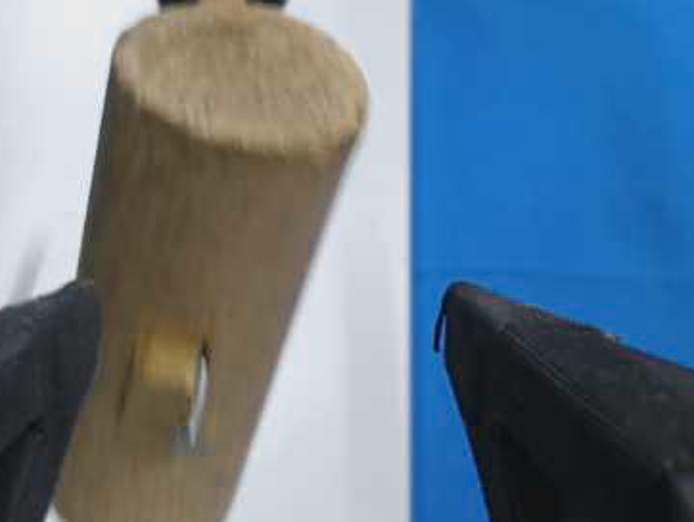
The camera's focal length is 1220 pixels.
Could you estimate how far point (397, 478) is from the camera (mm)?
410
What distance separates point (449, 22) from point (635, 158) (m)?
0.12
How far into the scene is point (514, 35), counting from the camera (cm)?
60
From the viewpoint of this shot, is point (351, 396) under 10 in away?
no
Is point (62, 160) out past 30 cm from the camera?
yes
